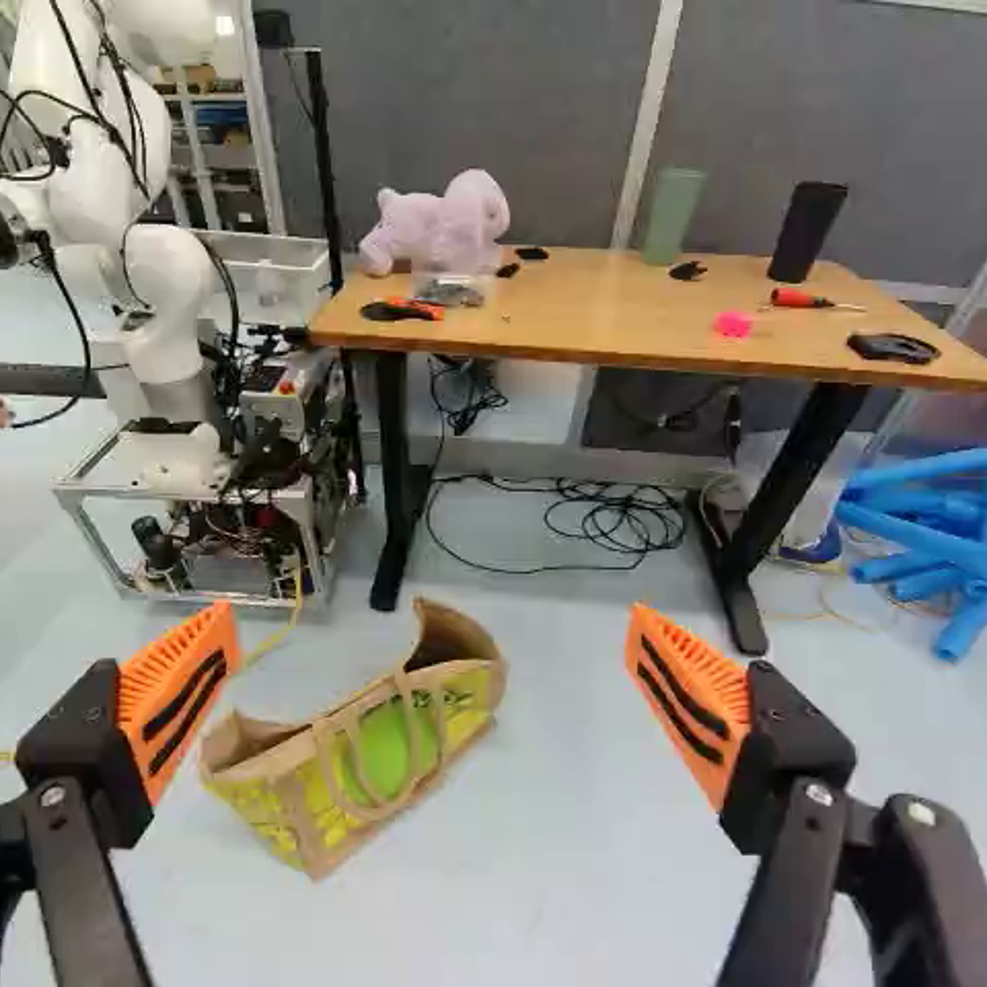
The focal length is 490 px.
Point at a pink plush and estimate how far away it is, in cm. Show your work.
Position in the image: (439, 216)
Edge pixels: (377, 222), (508, 222)
Size in pixels = 508 − 377 = 131 px
True size ≈ 26.4 cm
Depth = focal length × true size ÷ size in pixels = 490 × 26.4 ÷ 131 = 98.7 cm
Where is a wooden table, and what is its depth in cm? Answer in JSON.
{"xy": [576, 309], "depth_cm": 87.4}
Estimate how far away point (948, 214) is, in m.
1.152
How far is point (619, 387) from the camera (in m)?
1.429
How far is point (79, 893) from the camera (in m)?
0.086
